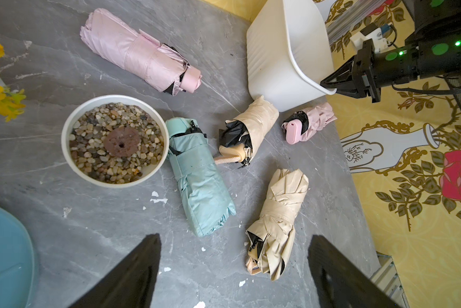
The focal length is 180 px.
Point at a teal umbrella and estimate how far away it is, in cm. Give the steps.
Location: (207, 202)
Edges: (179, 117), (216, 228)
Size in the image = √((216 − 179)² + (228 − 117)²) = 117 px
Real size ≈ 15.7 cm
Distance = focal length × real size ÷ size in the image = 180 × 15.7 ÷ 117 = 24.2 cm
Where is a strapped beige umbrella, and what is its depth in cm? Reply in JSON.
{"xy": [271, 233], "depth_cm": 28.9}
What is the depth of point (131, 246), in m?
0.227
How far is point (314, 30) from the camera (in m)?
0.477
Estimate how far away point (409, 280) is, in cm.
52.4
